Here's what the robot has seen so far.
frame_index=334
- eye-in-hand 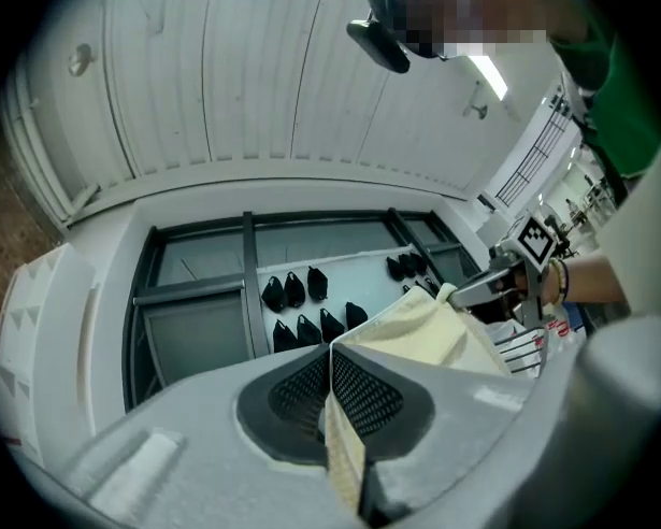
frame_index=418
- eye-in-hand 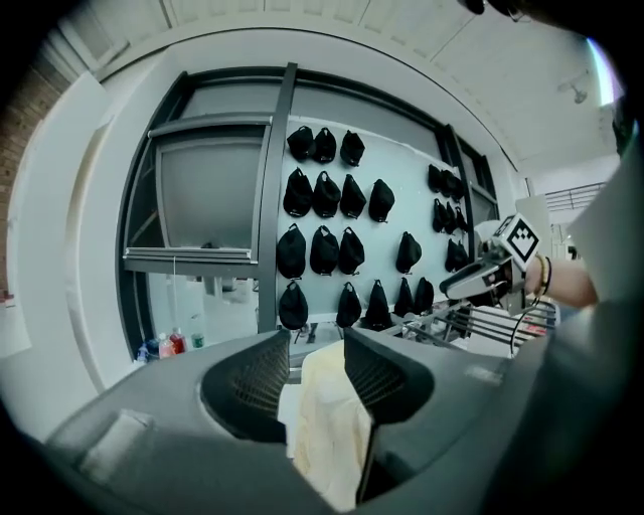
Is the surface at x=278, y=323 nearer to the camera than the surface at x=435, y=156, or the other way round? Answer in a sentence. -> The surface at x=278, y=323 is nearer the lens.
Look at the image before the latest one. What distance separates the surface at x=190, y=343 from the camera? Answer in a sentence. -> I'd estimate 84.3 cm.
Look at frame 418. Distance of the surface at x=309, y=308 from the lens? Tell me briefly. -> 81.3 cm from the camera.
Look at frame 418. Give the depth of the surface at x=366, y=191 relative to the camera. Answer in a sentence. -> I'd say 89.4 cm.
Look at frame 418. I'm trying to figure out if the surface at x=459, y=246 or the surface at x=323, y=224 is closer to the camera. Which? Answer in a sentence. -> The surface at x=323, y=224 is in front.
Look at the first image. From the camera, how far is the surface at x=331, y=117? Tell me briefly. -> About 116.2 cm.
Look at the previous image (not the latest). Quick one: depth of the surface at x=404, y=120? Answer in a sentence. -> It's roughly 131.7 cm from the lens.
